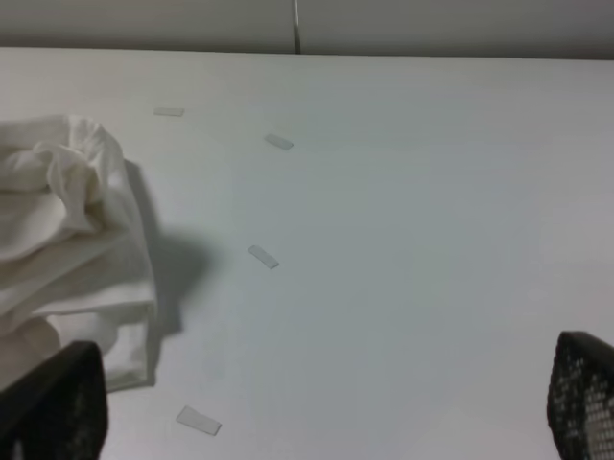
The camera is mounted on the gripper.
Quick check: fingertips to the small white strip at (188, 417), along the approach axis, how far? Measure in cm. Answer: 16.8 cm
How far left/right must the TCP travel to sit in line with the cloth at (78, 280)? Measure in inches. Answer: 5.6 in to the left
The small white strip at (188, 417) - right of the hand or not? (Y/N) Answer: N
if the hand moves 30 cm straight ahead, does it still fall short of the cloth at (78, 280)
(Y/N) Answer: N
